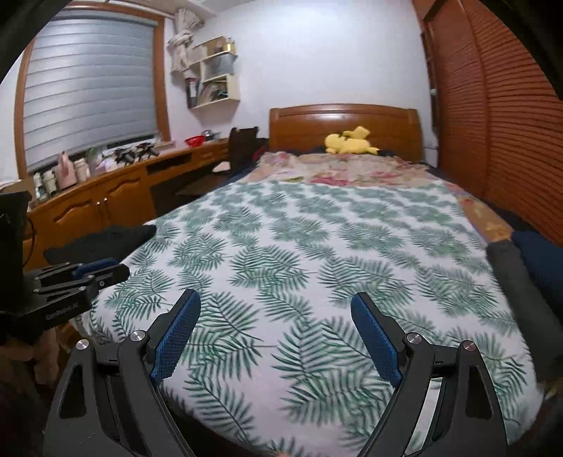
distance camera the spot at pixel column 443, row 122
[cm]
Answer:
111.9 centimetres.
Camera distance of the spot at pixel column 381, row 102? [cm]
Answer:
158.4 centimetres.
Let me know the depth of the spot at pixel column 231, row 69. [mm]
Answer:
1713 millimetres.
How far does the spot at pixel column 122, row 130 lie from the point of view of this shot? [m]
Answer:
1.346 metres.
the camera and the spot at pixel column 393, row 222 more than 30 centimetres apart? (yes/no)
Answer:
Yes.
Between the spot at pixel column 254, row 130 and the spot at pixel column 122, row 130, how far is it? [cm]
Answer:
115.8 centimetres.
